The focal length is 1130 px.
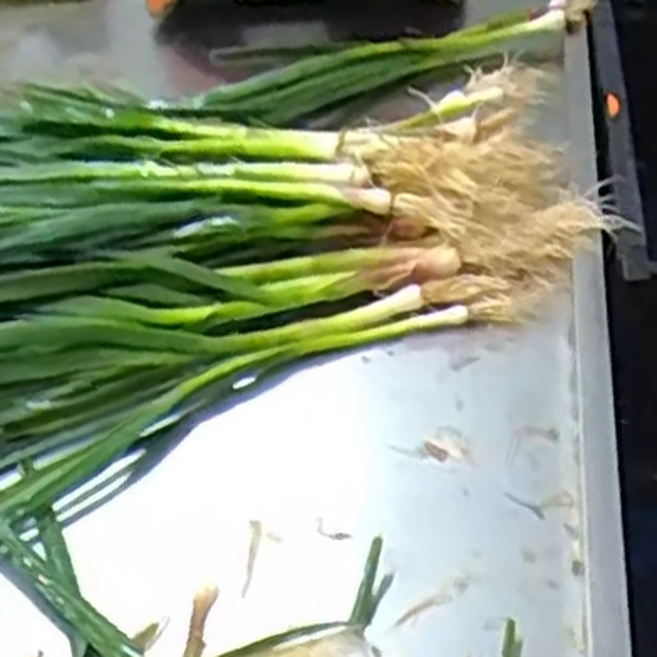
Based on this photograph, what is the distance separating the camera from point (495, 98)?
795 mm

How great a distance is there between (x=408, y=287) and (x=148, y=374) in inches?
6.67

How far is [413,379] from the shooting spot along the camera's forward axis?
26.54 inches

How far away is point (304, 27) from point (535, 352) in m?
0.477

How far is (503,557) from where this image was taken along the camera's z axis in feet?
1.901

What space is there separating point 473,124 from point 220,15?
0.356 meters

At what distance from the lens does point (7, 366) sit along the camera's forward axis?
668 mm

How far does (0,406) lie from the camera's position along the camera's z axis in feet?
2.187

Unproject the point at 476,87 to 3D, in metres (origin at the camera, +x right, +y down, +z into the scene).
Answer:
(0.106, -0.172, 0.811)

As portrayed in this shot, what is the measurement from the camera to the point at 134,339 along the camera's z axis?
684 millimetres

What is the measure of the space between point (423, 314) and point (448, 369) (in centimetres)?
4.1

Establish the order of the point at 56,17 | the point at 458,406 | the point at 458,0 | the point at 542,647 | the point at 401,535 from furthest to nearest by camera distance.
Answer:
1. the point at 56,17
2. the point at 458,0
3. the point at 458,406
4. the point at 401,535
5. the point at 542,647

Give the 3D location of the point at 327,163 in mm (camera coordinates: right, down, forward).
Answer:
(-1, -108, 742)

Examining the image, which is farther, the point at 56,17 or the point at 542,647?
the point at 56,17

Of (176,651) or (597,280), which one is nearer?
(176,651)

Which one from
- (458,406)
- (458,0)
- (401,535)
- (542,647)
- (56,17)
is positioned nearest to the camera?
(542,647)

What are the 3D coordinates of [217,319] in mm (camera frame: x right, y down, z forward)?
(-69, -6, 695)

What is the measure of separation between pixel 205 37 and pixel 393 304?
1.493 ft

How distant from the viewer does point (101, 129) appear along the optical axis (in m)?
0.797

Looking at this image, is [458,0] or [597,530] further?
[458,0]

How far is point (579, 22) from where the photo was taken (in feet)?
2.966

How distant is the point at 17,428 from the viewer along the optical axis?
0.668m

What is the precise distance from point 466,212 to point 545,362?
0.353 feet
